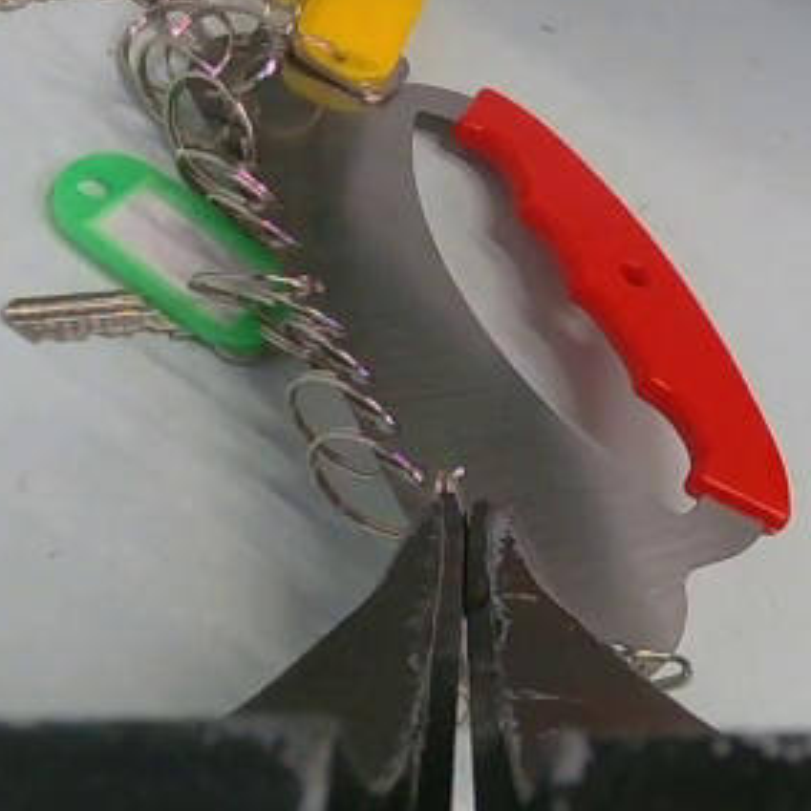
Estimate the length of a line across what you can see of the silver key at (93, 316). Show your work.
Real span ≈ 2.6 cm
Edge pixels: (4, 320), (159, 314)
Span in pixels = √((159 − 4)² + (320 − 314)²) = 155 px
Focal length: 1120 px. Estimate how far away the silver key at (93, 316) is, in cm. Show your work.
Depth = focal length × real span / span in pixels = 1120 × 2.6 / 155 = 18.8 cm
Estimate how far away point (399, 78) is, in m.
0.244
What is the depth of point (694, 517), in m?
0.209
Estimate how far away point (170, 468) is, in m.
0.188
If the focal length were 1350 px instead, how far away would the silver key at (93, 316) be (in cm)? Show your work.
Depth = focal length × real span / span in pixels = 1350 × 2.6 / 155 = 22.6 cm
